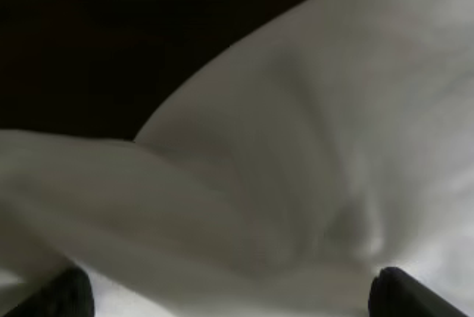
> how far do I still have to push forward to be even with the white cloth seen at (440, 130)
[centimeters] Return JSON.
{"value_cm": 3.1}
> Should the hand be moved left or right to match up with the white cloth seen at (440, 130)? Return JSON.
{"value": "right"}
